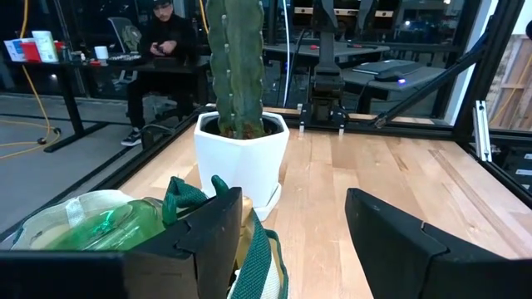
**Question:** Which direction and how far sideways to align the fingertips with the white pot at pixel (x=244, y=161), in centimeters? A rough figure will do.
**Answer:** 4cm to the left

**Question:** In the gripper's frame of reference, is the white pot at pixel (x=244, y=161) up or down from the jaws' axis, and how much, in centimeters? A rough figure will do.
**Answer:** 7cm down

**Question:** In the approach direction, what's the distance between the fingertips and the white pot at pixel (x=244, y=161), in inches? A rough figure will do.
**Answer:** 9in

